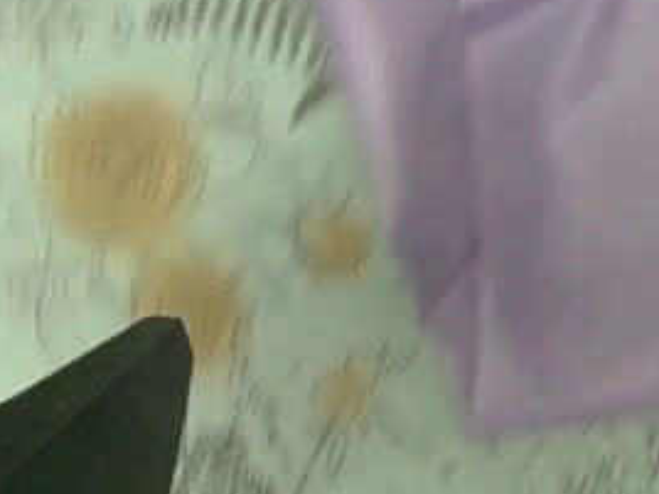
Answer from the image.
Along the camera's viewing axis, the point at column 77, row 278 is 27.0 centimetres out.
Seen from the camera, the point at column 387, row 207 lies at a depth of 27.0 centimetres.
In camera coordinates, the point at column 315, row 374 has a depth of 26.6 centimetres.
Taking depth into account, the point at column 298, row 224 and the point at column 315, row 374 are 3.8 centimetres apart.
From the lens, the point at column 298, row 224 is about 27.0 centimetres away.
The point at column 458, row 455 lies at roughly 26.3 centimetres from the camera.
